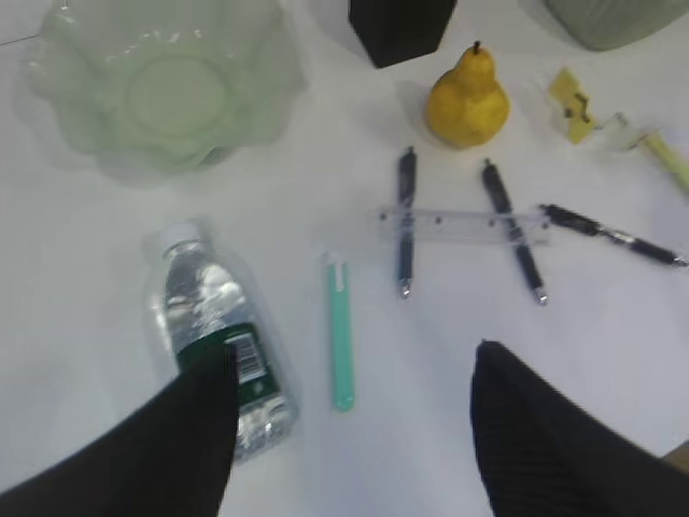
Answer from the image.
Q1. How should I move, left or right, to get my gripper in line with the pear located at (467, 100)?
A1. Right.

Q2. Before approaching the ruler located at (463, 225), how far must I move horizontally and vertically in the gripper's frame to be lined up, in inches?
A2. Go 4 in right and 3 in down.

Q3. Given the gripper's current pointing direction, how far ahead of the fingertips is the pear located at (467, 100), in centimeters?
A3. Around 38 cm forward.

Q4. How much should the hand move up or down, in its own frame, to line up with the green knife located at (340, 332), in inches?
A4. It's 6 in down in the gripper's frame.

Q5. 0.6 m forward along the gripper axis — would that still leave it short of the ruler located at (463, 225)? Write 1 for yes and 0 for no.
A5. 0

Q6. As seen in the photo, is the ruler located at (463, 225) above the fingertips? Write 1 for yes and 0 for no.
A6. 1.

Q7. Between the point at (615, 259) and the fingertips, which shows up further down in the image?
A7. The fingertips are further down in the image.

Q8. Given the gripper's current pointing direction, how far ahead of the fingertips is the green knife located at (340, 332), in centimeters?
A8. About 27 cm along the axis.

